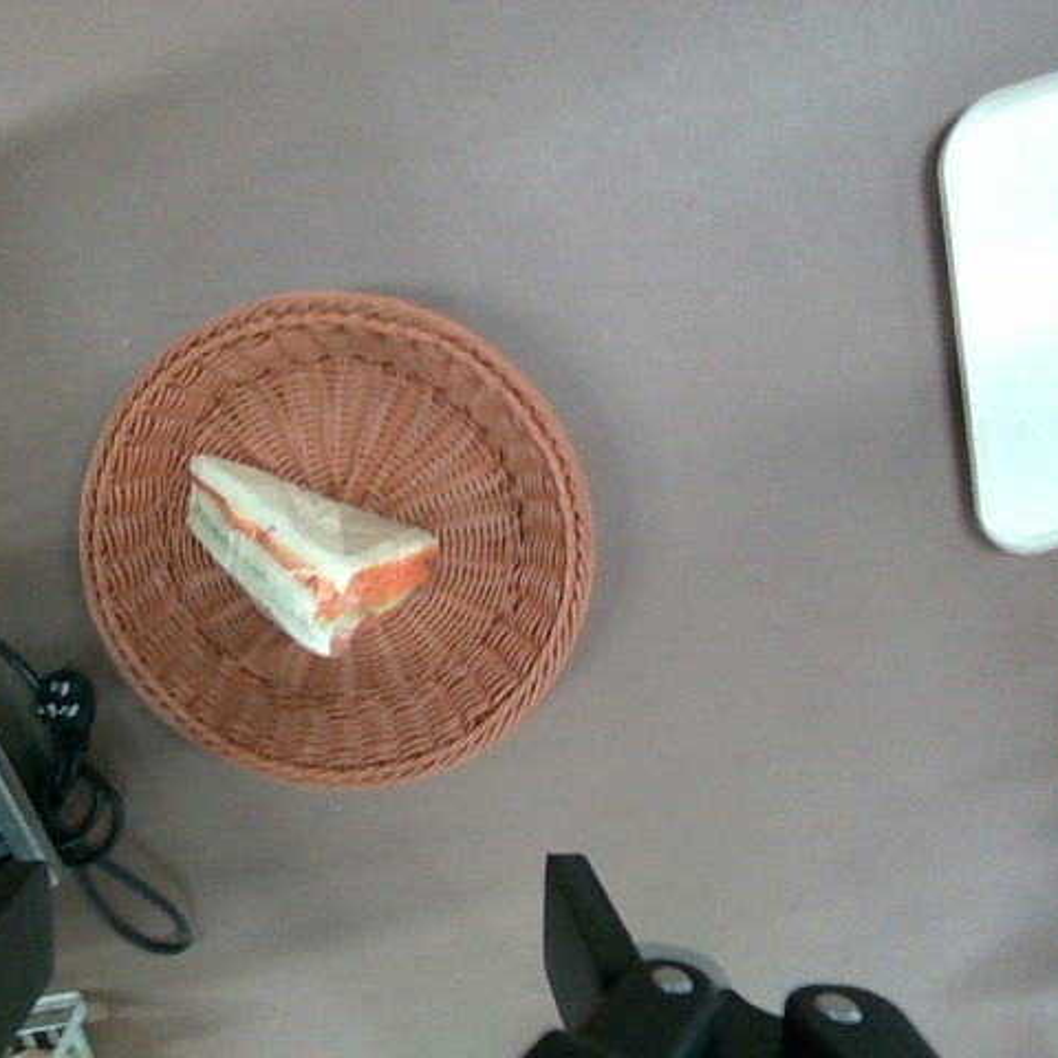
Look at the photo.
Which object is physically narrower, the sandwich or the round reddish-brown wicker basket at (371, 739)? Format: JSON
=> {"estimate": "sandwich"}
Which horizontal direction must the sandwich itself travel to be centred in the picture? Format: JSON
=> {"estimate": "right"}
In the image, should the round reddish-brown wicker basket at (371, 739) move up or down to reach the sandwich? Format: JSON
=> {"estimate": "up"}
Should the beige tray at (338, 706) go down or up in the frame in order to reach the sandwich? Format: JSON
=> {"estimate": "up"}
